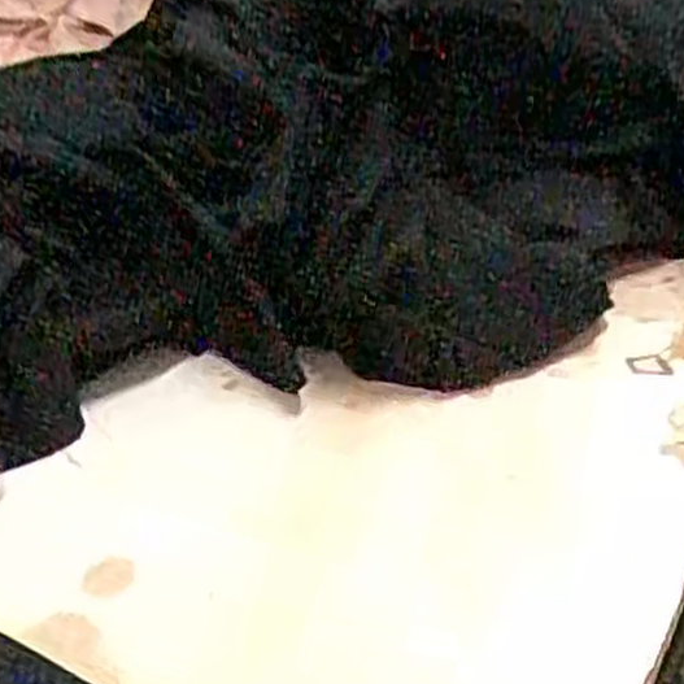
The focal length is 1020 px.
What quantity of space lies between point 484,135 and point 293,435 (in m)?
0.238

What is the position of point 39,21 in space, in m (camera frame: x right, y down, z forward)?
(-0.344, -0.361, 1.215)

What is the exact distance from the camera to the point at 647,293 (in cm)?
68.9

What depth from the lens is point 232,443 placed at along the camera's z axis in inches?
24.22

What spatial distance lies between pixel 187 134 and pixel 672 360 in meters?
0.367

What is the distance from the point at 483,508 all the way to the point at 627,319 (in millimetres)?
155

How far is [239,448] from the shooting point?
2.010 feet

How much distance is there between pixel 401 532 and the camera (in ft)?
1.977

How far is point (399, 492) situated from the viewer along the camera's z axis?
1.984ft

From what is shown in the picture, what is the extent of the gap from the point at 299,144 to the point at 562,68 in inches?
7.71

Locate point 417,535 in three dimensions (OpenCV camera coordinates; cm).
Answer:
(4.6, 11.7, 60.3)

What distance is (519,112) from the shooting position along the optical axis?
648 mm

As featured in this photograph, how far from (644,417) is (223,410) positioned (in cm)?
25.6

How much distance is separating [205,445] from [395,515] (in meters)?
0.121

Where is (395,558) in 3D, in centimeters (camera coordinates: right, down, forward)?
(3.2, 13.1, 60.1)

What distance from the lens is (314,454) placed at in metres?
0.610

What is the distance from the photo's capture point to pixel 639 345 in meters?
0.635

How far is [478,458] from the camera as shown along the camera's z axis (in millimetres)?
609
